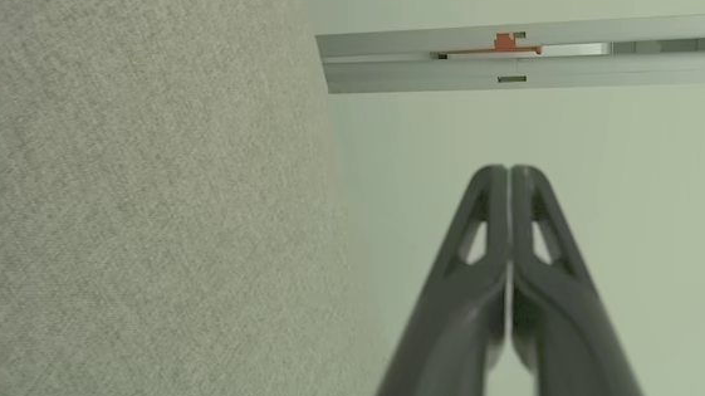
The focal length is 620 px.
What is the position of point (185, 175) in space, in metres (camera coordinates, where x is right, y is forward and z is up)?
(-0.066, 0.270, 0.010)

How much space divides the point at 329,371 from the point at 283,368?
74 mm

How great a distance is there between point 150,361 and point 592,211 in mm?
699

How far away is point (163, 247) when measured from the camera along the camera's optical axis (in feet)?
0.841

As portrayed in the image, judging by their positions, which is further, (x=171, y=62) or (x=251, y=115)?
(x=251, y=115)

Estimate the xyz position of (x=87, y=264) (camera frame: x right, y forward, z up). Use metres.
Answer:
(-0.083, 0.221, -0.021)

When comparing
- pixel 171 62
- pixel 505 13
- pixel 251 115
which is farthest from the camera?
pixel 505 13

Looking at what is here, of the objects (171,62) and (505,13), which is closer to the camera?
(171,62)

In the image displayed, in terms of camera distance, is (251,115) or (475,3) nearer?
(251,115)

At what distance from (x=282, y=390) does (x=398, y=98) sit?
0.500 m

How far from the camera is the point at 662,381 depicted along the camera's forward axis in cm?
97.8

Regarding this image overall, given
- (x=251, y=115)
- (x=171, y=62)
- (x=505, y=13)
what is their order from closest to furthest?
(x=171, y=62), (x=251, y=115), (x=505, y=13)

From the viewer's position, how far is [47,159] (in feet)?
0.673

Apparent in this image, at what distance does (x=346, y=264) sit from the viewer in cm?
45.9

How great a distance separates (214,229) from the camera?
0.950 ft

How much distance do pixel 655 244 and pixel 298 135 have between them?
2.141 feet

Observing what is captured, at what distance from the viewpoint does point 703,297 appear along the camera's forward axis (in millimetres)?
858

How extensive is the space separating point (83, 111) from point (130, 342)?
0.082m

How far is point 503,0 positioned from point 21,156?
1.964 feet

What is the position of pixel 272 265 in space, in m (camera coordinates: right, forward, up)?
(-0.040, 0.345, -0.035)

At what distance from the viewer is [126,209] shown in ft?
0.780

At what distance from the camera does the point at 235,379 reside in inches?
12.12

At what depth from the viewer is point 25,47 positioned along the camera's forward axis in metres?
0.197
